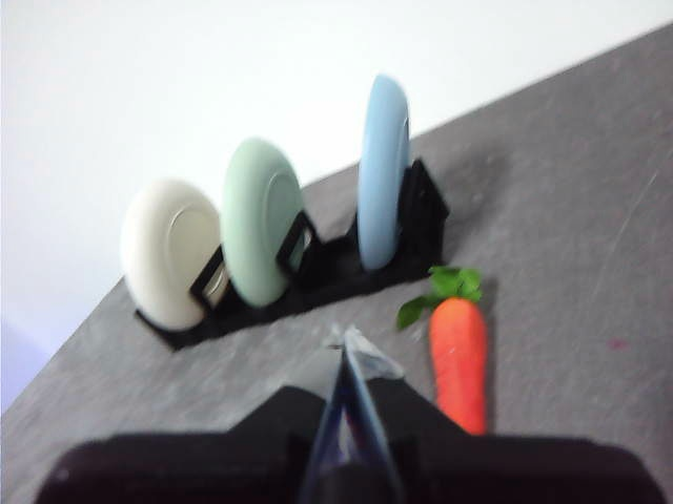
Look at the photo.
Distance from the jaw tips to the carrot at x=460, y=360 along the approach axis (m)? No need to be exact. 0.17 m.
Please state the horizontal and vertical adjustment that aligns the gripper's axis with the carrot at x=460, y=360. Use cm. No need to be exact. Right by 8 cm; down by 13 cm.
